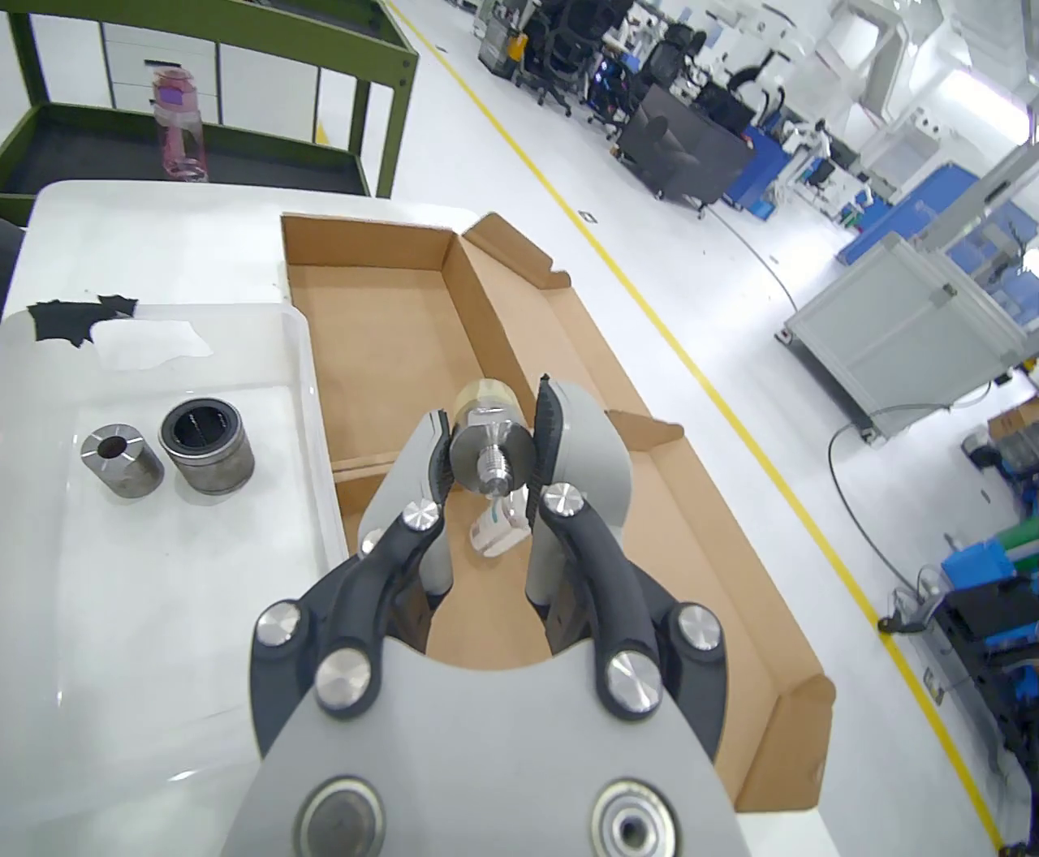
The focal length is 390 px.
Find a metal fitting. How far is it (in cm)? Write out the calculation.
Position in the image: (114, 454)
Opposite edges: (94, 431), (153, 490)
Size in pixels = √((153 − 94)² + (490 − 431)²) = 83 px
Physical size ≈ 6.0 cm
Distance from the camera = focal length × physical size / size in pixels = 390 × 6.0 / 83 = 28.2 cm
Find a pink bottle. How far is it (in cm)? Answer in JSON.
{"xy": [174, 96], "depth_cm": 58.8}
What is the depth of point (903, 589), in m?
1.54
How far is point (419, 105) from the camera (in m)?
2.48
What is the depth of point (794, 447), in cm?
184.4
